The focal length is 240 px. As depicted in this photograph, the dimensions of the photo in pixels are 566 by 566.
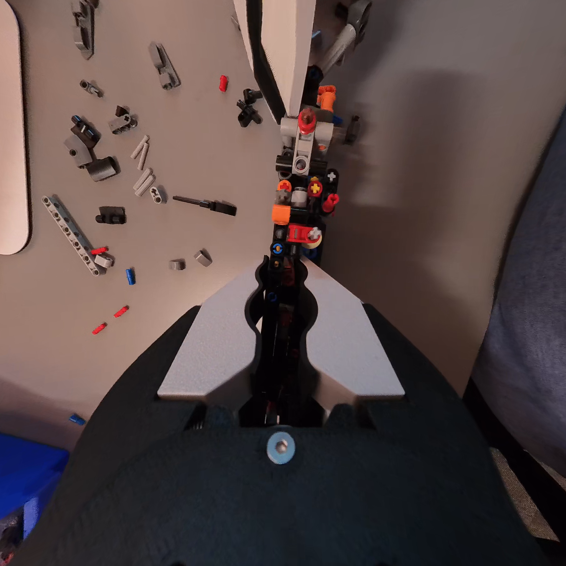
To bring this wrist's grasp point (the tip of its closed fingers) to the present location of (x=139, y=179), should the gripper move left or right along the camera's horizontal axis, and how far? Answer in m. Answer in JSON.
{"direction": "left", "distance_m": 0.131}

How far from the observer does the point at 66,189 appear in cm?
22.8

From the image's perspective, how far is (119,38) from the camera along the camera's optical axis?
20.3cm

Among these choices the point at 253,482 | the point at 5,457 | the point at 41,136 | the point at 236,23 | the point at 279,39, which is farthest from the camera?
the point at 5,457

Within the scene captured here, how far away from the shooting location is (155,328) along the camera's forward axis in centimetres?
24.2

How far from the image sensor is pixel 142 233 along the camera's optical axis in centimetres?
22.8

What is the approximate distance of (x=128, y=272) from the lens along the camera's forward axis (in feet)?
0.754

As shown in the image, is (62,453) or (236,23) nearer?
(236,23)

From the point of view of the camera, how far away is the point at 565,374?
0.158m

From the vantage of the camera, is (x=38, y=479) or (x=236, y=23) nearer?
(x=236, y=23)

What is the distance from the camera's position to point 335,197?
0.387 feet

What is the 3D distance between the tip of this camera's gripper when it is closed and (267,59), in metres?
0.094

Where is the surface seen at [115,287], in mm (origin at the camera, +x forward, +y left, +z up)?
(239, 169, -5)

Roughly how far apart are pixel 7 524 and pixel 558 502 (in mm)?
661

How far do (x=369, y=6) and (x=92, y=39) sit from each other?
23.8 cm

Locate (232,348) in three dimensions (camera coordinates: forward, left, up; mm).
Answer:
(76, 16, -21)

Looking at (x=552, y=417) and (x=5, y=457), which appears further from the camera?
(x=5, y=457)

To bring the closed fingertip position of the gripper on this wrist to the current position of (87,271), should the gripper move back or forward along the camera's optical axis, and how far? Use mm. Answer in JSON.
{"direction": "forward", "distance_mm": 87}

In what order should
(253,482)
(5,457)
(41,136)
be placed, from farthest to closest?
(5,457) > (41,136) > (253,482)

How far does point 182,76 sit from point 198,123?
39mm

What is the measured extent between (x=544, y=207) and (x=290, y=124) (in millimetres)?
179

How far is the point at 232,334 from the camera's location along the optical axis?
81 millimetres

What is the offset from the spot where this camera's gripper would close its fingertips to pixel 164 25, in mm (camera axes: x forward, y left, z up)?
(47, 99, 200)

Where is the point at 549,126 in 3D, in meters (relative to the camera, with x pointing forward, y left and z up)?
(0.184, -0.206, 0.121)

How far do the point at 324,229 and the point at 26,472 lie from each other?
1.229ft

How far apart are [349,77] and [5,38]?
0.988 feet

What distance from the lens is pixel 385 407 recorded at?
60 millimetres
